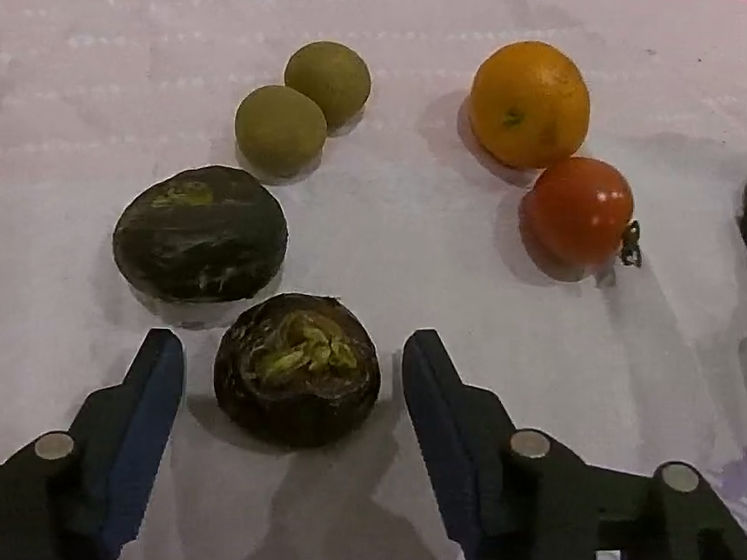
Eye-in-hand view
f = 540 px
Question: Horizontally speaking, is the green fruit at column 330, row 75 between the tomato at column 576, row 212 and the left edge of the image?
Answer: yes

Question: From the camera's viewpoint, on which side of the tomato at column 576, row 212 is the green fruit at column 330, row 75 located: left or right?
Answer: left

